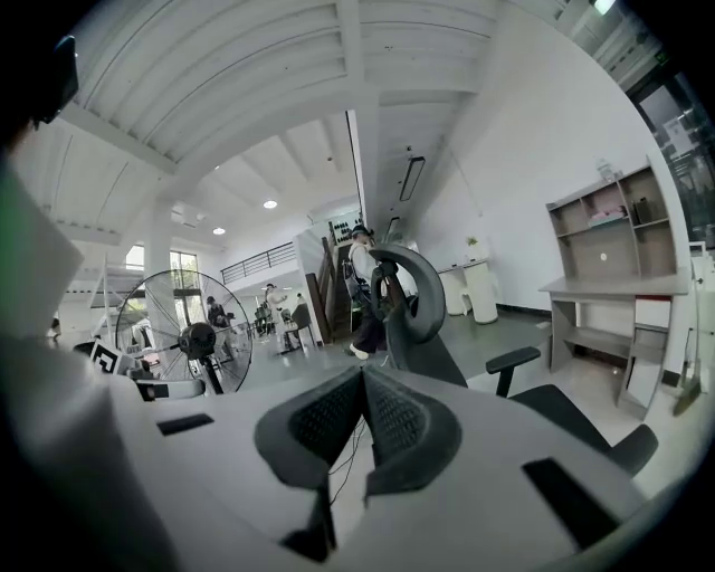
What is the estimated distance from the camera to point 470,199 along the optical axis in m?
1.888

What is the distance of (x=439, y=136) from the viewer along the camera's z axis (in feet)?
6.113

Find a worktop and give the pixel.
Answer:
[604,289]

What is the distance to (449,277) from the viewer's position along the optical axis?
2403mm

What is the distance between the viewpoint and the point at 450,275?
7.817 feet

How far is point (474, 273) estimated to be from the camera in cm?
179.8

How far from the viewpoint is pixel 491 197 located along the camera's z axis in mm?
1525

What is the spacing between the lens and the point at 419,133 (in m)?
1.786

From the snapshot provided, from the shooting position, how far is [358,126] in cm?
134.8
